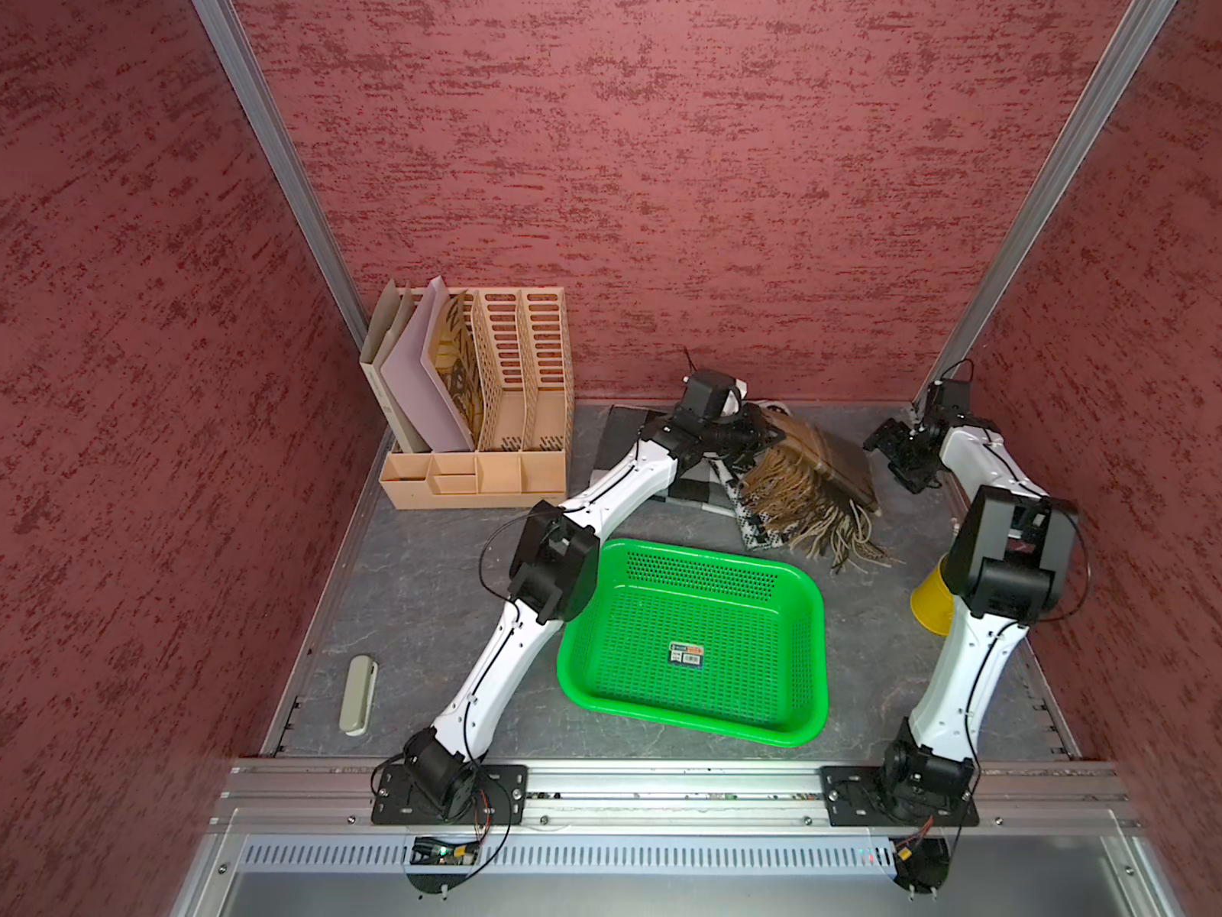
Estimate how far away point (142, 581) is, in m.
0.63
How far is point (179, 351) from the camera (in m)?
0.68
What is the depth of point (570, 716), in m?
0.82
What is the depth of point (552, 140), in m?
0.84
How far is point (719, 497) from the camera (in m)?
1.05
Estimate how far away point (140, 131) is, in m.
0.62
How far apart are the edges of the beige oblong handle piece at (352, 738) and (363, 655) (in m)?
0.11
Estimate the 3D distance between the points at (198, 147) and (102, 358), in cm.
31.9
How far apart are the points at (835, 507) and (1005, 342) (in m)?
0.45
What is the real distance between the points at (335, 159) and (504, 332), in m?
0.39
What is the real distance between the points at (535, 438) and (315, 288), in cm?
47.5
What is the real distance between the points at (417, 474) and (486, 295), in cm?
36.0
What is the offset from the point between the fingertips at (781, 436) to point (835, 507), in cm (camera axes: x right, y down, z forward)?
9.9, 12.1, 2.0
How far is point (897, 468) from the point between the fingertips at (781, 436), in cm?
20.6
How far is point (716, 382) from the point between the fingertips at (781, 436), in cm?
21.7
